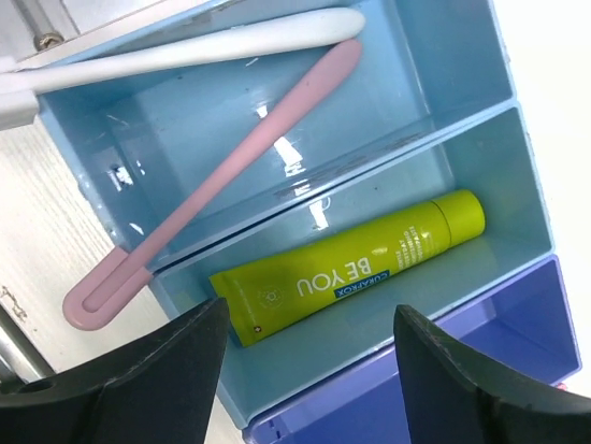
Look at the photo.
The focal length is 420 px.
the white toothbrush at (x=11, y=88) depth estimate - 122 mm
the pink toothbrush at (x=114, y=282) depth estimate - 137 mm
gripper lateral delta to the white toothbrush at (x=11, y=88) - left 87 mm
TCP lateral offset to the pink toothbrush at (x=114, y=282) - left 63 mm
